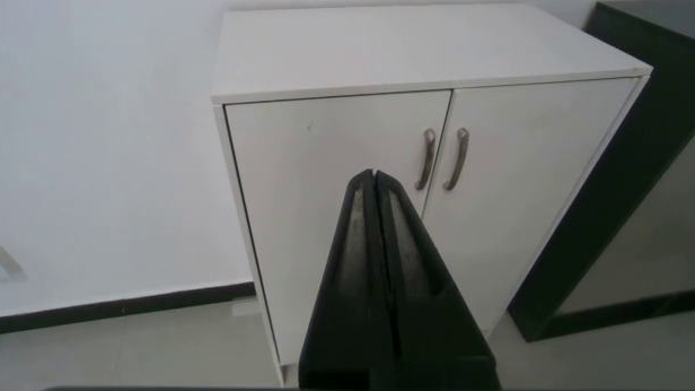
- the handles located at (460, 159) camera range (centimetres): 48
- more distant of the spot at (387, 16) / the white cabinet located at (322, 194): spot at (387, 16)
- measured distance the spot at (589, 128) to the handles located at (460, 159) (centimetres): 20
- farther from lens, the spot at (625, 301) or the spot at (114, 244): spot at (625, 301)
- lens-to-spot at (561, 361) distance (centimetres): 104
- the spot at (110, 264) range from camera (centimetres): 90
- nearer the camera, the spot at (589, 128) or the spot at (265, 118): spot at (265, 118)
